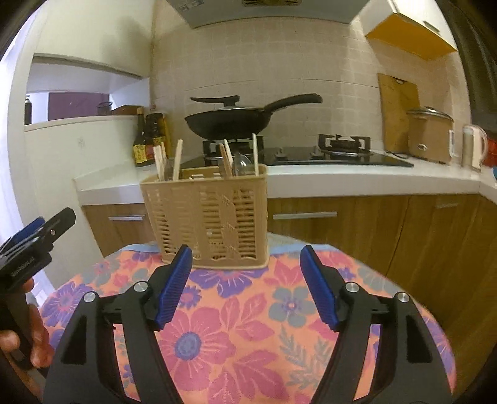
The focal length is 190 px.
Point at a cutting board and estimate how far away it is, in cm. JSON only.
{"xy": [397, 122], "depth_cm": 74.8}
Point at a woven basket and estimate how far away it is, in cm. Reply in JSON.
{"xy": [211, 213], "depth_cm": 25.1}
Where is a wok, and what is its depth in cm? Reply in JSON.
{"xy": [233, 121], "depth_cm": 54.2}
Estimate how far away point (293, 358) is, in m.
0.14
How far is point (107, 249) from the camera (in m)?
0.54
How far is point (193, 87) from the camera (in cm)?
85.3
